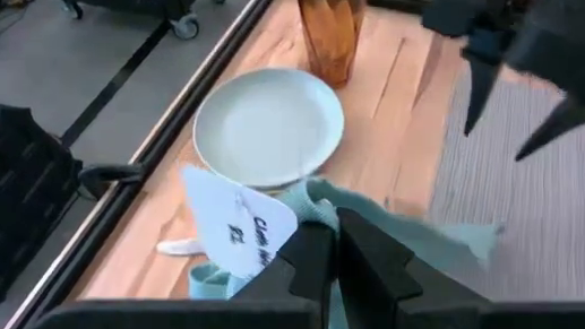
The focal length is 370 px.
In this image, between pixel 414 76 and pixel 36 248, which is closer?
pixel 414 76

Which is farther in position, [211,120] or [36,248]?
[36,248]

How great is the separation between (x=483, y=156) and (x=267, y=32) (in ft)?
1.270

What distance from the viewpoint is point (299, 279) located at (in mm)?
64

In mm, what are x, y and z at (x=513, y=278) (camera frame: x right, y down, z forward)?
(228, 118, 373)

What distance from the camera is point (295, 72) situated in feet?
1.714

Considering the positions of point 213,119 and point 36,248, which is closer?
point 213,119

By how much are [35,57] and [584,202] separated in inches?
84.47

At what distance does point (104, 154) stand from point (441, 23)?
143.2 centimetres

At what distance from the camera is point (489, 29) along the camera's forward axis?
0.258m

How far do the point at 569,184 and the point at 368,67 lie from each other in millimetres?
303

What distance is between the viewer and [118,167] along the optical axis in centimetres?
44.5

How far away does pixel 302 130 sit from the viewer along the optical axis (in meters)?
0.490

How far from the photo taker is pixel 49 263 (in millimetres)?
1184

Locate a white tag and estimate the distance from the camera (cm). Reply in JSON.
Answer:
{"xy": [246, 218], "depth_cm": 10.8}

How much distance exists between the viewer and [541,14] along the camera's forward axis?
19.5cm

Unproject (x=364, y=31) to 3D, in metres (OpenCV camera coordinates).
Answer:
(0.120, -0.221, 0.601)

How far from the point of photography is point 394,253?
0.075 meters
